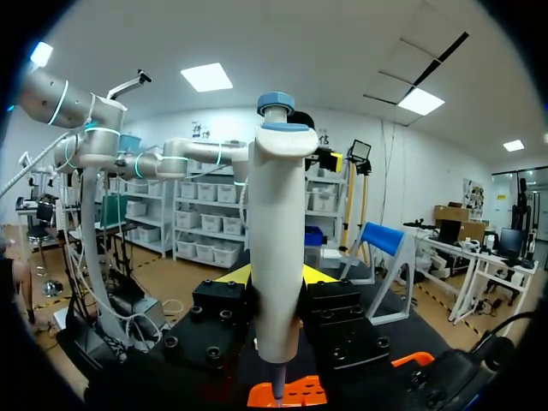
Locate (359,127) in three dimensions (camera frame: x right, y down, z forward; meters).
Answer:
(1.362, -1.230, 2.639)

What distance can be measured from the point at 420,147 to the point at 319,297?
12.491 ft

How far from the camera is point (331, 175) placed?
2.185m

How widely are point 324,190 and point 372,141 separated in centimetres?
146.8

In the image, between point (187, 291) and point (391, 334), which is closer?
point (391, 334)

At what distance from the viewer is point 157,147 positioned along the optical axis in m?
2.479

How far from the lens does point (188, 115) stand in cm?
287.3

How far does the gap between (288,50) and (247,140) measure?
161.2 centimetres

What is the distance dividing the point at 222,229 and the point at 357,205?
205.3 cm

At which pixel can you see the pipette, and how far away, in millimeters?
[278, 257], 76 millimeters

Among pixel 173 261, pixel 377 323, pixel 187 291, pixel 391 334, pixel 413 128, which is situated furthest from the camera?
pixel 413 128

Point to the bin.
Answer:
[295,394]

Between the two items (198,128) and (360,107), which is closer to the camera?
(360,107)

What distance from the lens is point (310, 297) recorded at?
0.069m

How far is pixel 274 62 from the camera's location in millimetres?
1639

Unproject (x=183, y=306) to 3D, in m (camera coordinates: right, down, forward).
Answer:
(-0.890, 1.005, 1.321)

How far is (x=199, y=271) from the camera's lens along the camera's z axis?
7.062 ft

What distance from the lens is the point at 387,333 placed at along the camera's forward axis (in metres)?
0.312

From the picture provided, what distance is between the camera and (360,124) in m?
2.636
